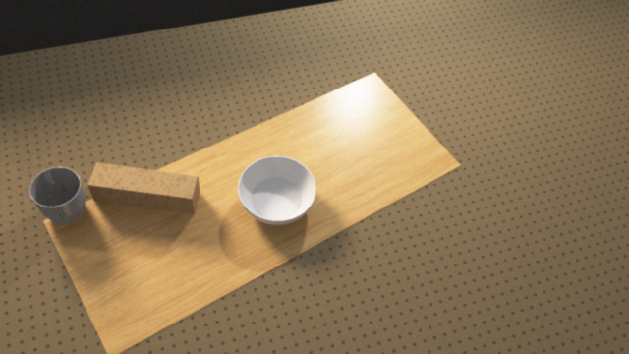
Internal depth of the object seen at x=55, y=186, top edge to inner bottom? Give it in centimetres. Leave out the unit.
6.0
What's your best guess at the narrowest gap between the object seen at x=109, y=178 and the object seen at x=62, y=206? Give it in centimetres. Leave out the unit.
0.7
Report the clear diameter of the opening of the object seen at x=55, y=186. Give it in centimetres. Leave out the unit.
6.8
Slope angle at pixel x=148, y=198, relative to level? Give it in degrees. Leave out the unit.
89
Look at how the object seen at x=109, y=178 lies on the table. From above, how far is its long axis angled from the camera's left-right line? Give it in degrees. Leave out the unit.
6
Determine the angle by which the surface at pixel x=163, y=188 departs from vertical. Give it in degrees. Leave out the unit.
90
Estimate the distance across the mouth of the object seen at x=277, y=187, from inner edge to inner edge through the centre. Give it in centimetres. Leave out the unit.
11.9
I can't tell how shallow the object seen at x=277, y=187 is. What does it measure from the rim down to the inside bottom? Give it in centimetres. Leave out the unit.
3.3
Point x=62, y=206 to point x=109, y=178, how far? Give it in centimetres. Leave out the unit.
8.3
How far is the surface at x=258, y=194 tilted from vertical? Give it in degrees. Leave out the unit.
90
